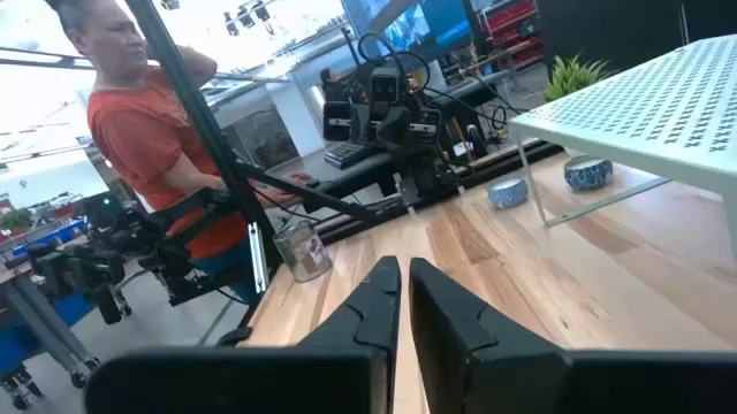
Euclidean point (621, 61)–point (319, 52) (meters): 3.53
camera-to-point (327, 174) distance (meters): 1.23
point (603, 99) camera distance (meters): 0.37
